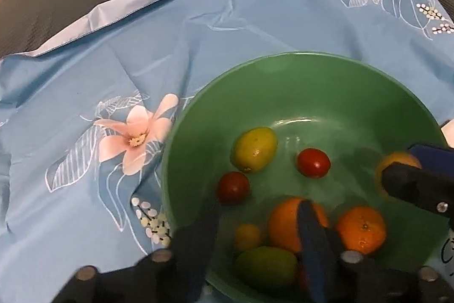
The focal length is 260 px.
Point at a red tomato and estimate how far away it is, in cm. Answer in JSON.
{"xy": [312, 161], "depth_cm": 22.2}
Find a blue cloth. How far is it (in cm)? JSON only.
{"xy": [43, 190], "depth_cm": 20.8}
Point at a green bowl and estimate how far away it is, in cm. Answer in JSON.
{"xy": [333, 104], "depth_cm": 24.5}
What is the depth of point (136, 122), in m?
0.268
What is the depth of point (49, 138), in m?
0.275
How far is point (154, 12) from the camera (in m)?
0.432
